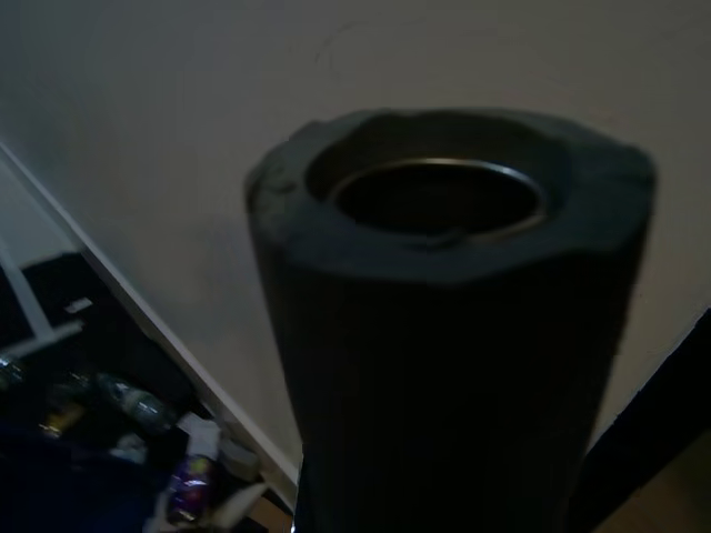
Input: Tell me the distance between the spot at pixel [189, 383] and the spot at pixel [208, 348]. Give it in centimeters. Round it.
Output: 15 cm
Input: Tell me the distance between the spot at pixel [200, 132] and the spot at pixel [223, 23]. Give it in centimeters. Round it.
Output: 14 cm
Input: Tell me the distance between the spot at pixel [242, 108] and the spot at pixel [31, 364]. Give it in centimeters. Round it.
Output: 83 cm
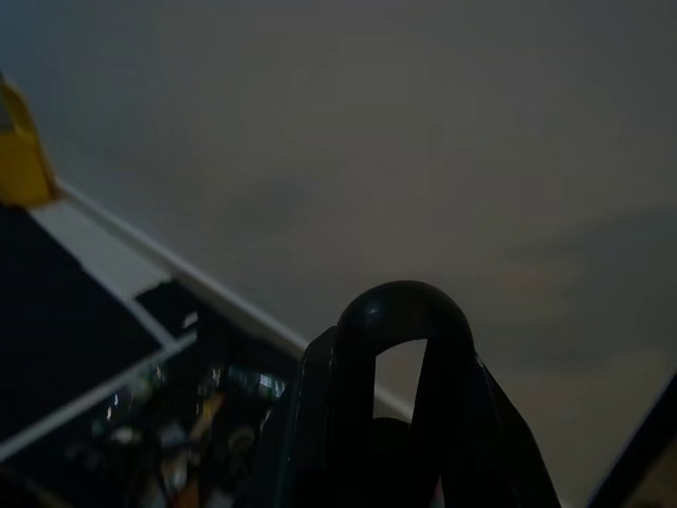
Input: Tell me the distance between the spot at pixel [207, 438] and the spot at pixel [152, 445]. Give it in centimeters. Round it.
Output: 11 cm
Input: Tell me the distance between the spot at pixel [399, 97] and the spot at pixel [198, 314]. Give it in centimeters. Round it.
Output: 91 cm
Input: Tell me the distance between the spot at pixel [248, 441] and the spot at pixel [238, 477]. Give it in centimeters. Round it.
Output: 8 cm
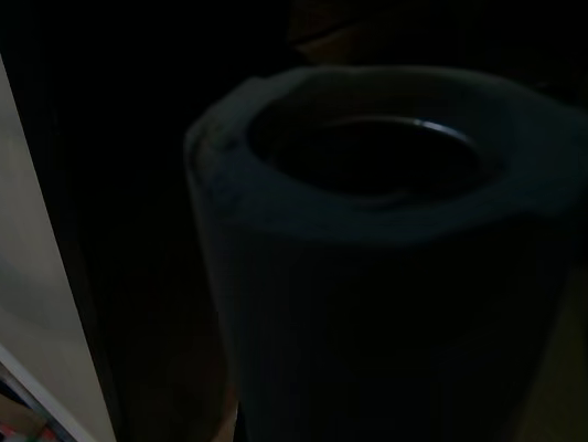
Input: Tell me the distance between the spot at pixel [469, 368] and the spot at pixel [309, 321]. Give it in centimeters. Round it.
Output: 4 cm
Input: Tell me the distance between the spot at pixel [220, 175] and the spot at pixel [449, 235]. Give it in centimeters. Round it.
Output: 4 cm
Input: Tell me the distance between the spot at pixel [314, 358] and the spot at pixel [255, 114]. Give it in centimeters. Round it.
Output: 5 cm
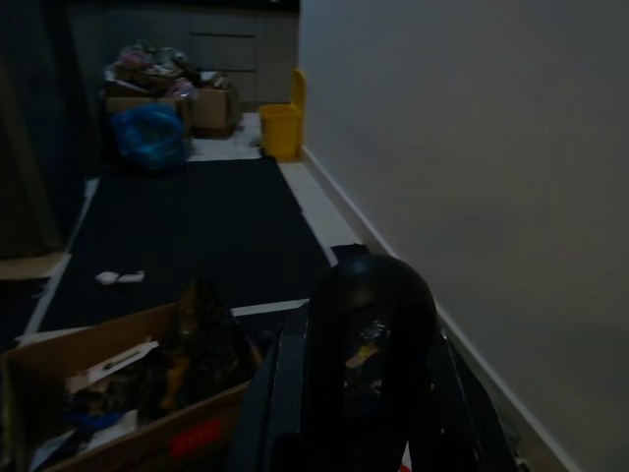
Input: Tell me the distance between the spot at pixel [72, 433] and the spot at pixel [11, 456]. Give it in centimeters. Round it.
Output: 17 cm
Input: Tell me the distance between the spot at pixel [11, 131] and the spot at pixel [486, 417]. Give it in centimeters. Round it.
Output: 141 cm
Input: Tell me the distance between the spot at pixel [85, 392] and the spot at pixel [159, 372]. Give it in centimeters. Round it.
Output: 17 cm
